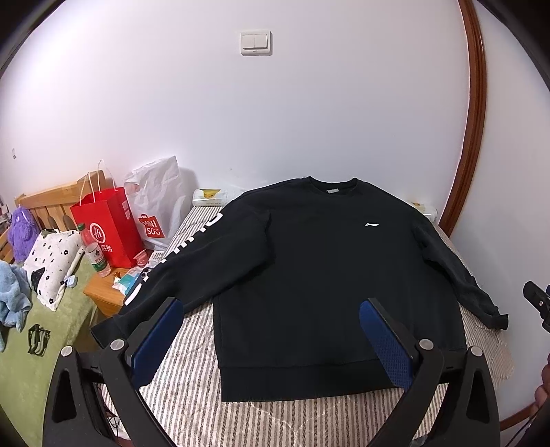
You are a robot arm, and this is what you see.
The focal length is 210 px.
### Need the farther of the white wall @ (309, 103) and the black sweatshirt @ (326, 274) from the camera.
white wall

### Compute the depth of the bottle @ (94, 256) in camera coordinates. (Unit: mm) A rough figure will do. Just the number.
516

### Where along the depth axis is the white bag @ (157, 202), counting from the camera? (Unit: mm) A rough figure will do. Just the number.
568

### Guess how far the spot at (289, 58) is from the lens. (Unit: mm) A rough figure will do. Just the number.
432

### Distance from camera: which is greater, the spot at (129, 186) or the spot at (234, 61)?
spot at (129, 186)

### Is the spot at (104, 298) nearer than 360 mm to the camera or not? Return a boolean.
false

